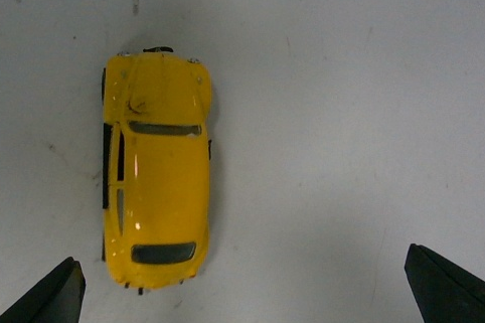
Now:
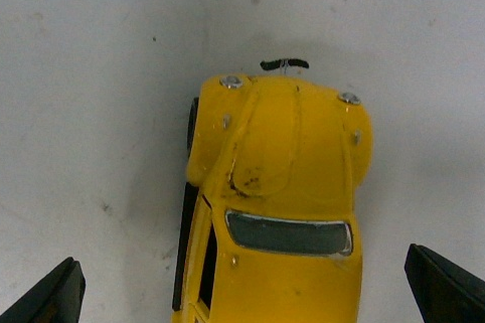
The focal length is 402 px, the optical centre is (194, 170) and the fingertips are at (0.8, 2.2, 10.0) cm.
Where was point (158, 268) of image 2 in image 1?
[90, 185]
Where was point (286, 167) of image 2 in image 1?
[160, 95]
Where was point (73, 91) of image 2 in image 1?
[24, 72]
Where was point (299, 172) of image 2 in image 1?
[168, 98]
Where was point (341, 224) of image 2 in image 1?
[195, 125]
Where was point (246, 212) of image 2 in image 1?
[139, 121]
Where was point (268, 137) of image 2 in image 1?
[148, 80]
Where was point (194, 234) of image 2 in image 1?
[111, 147]
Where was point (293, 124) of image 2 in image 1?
[161, 72]
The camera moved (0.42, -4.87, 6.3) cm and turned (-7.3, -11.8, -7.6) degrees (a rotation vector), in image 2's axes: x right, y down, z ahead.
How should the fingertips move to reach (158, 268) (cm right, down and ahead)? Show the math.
Match in image 1: (90, 185)
Lens distortion: small
Without the rotation = (90, 185) rotated by (7.3, 11.8, 7.6) degrees = (177, 126)
Shift in y = 126 - 268 = -142 px
Pixels from centre = 126 - 170 = -44 px
Depth = (focal length * move down - pixels from centre * move ahead) / shift = (402 * (-4.87) - (-44) * 6.3) / (-142) = (-1957.74 - (-277.2)) / (-142) = -1680.54 / (-142) = 11.8 cm
Right of the camera = (x - centre x) * depth / focal length = (158 - 194) * 11.8 / 402 = -1.1 cm
Down from the camera = (y - centre y) * depth / focal length = (268 - 170) * 11.8 / 402 = 2.9 cm
From the fingertips = (right, down, depth) - fingertips = (-1.1, 2.9, 11.8) - (0.8, 2.2, 10.0) = (-1.9, 0.7, 1.8) cm
Would the fingertips close on that exact spot? maybe
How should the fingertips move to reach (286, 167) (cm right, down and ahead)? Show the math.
Match in image 1: (160, 95)
Lens distortion: small
Without the rotation = (160, 95) rotated by (7.3, 11.8, 7.6) degrees = (257, 41)
Shift in y = 41 - 167 = -126 px
Pixels from centre = 41 - 170 = -129 px
Depth = (focal length * move down - pixels from centre * move ahead) / shift = (402 * (-4.87) - (-129) * 6.3) / (-126) = (-1957.74 - (-812.7)) / (-126) = -1145.04 / (-126) = 9.1 cm
Right of the camera = (x - centre x) * depth / focal length = (286 - 194) * 9.1 / 402 = 2.1 cm
Down from the camera = (y - centre y) * depth / focal length = (167 - 170) * 9.1 / 402 = -0.1 cm
From the fingertips = (right, down, depth) - fingertips = (2.1, -0.1, 9.1) - (0.8, 2.2, 10.0) = (1.3, -2.3, -0.9) cm
Would the fingertips close on that exact spot? no
